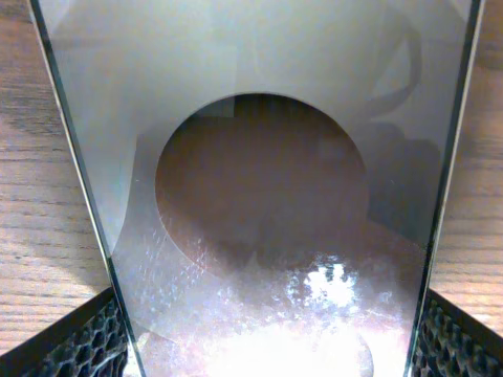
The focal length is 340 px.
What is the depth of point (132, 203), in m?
0.079
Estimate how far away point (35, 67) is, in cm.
6.8
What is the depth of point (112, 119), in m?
0.071
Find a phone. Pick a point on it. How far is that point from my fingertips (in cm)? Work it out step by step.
Where the fingertips would meet: at (269, 309), depth ~ 9.5 cm
Phone: at (262, 111), depth ~ 7.2 cm
Ahead = object depth - fingertip depth = 7.2 - 9.5 = -2.3 cm
Right of the fingertips ~ -0.1 cm
Down from the fingertips ~ -5.0 cm
Distance = sqrt(ahead**2 + right**2 + down**2) = sqrt((-2.3)**2 + (-0.1)**2 + (-5.0)**2) = 5.5 cm
